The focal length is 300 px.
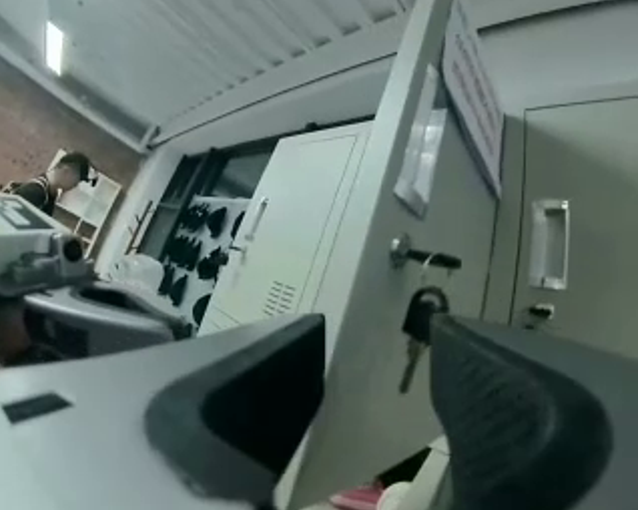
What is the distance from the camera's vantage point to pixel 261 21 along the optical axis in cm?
157.9

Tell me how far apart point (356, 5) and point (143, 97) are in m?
3.370

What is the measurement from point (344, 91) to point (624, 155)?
1.639m

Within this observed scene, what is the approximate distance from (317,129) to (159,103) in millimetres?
2645

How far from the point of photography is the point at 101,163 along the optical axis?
4303 mm

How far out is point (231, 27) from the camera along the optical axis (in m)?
1.718

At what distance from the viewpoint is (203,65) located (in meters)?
2.294

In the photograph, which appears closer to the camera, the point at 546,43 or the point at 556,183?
the point at 556,183

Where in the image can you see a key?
[414,312]

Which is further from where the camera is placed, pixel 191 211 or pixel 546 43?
pixel 191 211

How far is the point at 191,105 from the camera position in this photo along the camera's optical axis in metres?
3.159

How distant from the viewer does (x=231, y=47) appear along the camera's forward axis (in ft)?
6.360

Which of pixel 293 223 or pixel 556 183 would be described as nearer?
pixel 556 183

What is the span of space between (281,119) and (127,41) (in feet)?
6.038

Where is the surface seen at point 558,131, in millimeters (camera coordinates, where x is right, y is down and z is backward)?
(309, -144, -293)

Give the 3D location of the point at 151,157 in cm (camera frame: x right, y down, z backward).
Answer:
(-264.7, -136.4, -437.2)

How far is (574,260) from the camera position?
0.852 ft

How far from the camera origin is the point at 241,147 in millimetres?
3013
